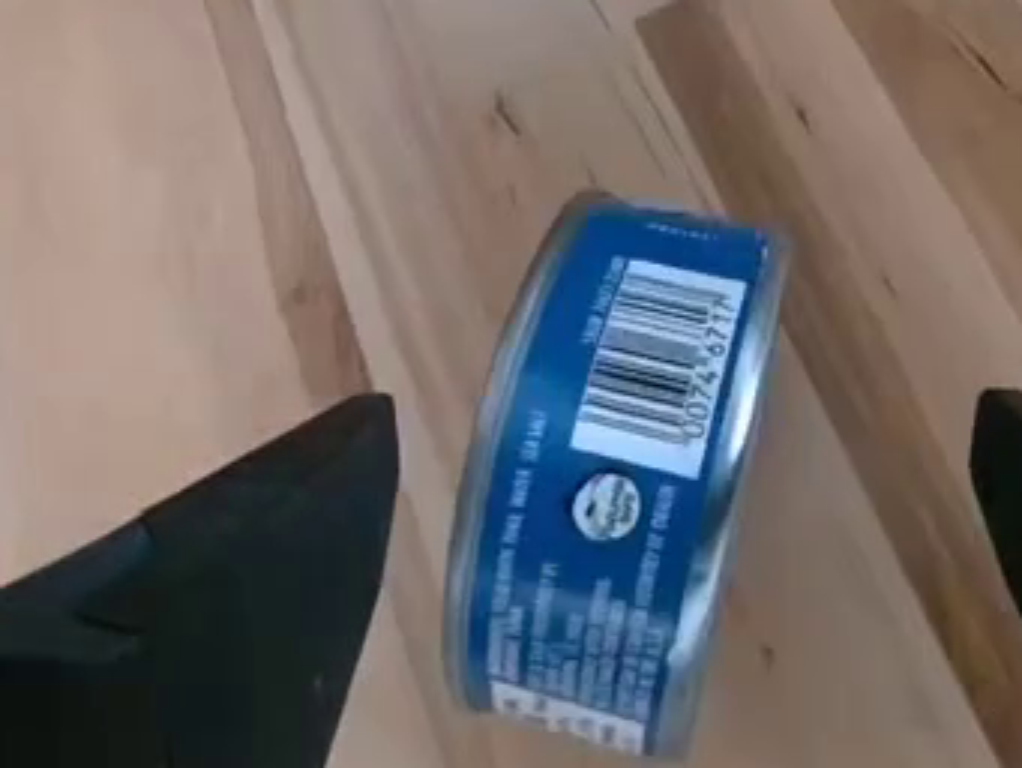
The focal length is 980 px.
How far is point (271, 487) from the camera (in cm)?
7.8
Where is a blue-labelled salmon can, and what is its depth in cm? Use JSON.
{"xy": [609, 448], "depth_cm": 12.1}
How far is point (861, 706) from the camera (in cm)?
18.2
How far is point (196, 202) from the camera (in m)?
0.241
